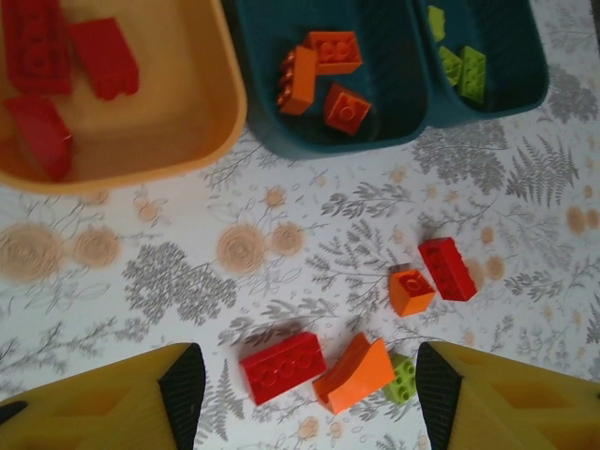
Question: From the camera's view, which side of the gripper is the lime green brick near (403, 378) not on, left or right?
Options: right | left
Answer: left

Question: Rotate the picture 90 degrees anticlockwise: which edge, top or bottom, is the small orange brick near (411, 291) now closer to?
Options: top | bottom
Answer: top

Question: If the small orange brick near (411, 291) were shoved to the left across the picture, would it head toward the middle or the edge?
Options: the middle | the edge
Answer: the middle

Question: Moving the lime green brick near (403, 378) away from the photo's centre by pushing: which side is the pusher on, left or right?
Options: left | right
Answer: left

